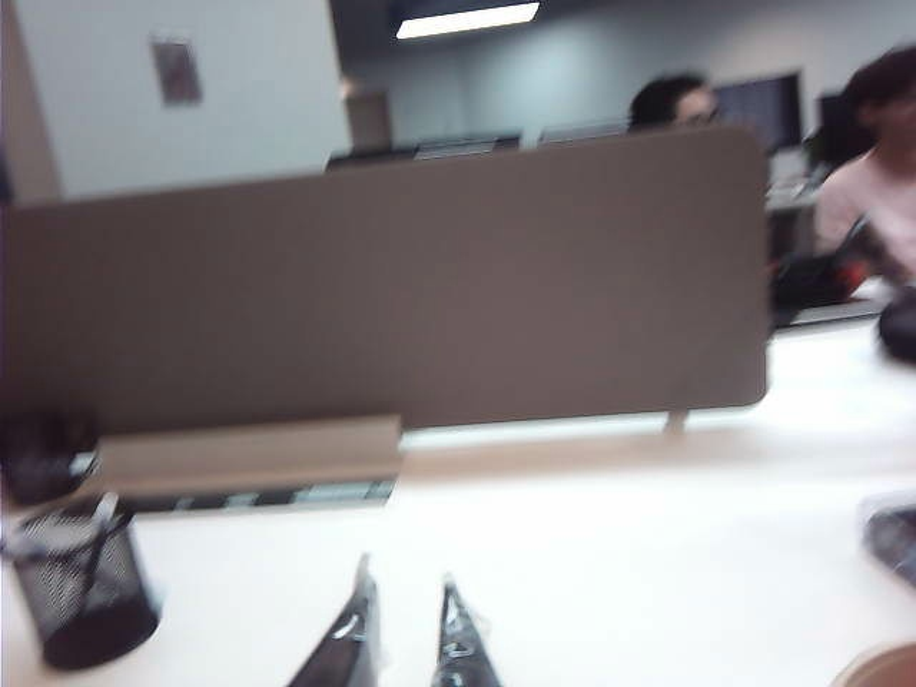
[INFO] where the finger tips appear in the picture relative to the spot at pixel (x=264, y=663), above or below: above
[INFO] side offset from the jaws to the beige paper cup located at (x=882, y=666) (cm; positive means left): -22
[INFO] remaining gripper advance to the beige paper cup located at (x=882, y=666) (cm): 14
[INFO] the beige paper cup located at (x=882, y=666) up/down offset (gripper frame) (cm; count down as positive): 24
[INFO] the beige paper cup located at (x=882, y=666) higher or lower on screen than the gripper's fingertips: lower
